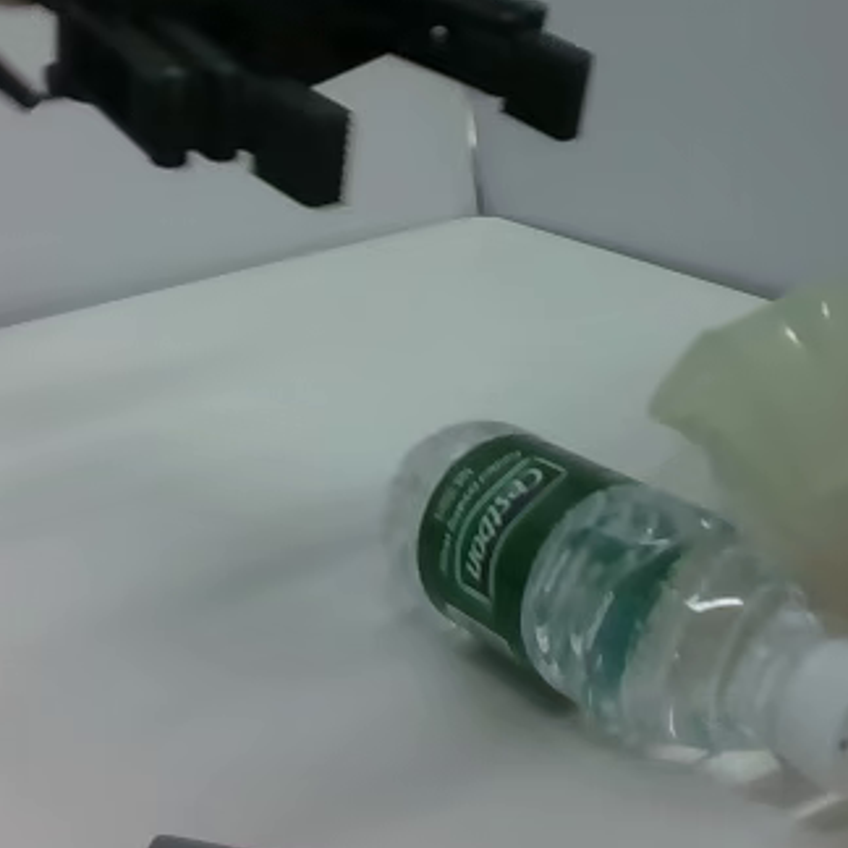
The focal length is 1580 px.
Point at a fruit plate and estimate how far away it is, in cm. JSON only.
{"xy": [791, 393], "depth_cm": 53.9}
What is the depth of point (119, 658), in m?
0.486
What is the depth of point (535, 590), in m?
0.410
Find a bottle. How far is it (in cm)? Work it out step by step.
Position in the image: (605, 582)
Endpoints: (585, 713), (723, 519)
Size in the image = sqrt((723 - 585)^2 + (713 - 519)^2) = 238 px
Physical size ≈ 6.0 cm
Depth = focal length * physical size / size in the image = 1580 * 6.0 / 238 = 39.8 cm
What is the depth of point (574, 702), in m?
0.414
